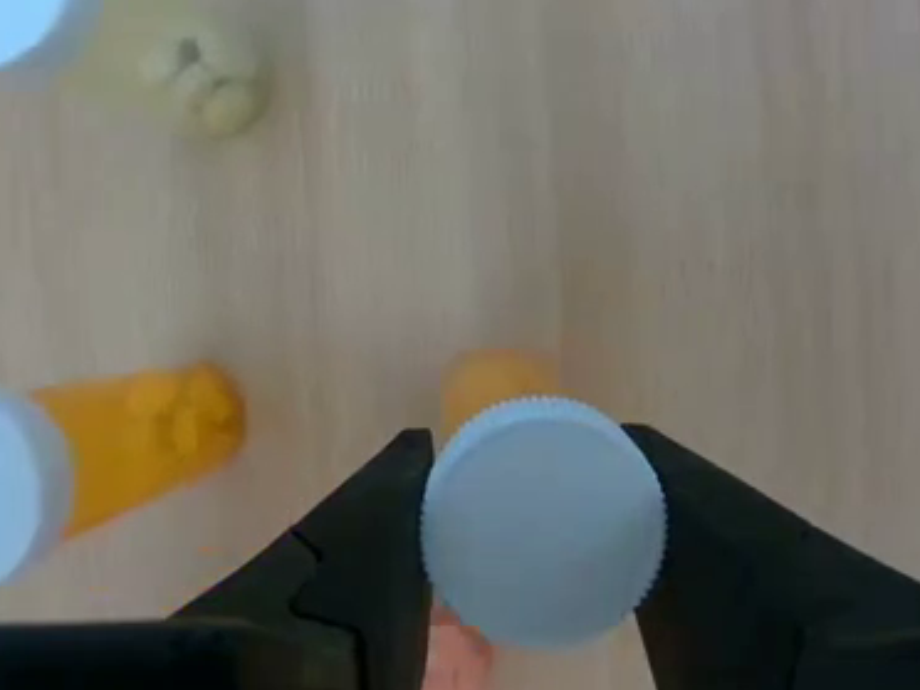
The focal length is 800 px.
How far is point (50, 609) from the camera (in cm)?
16.9
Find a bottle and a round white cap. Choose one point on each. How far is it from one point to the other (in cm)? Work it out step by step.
Bottle: pixel (3, 468), depth ~ 10.0 cm
Round white cap: pixel (542, 532), depth ~ 8.1 cm
Difference in the image plane ~ 6.6 cm
Depth difference = 10.0 - 8.1 = 1.9 cm
Total distance = sqrt(difference in the image plane**2 + depth difference**2) = sqrt(6.6**2 + 1.9**2) = 6.9 cm
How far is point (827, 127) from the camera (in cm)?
13.7
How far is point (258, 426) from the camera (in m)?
0.159
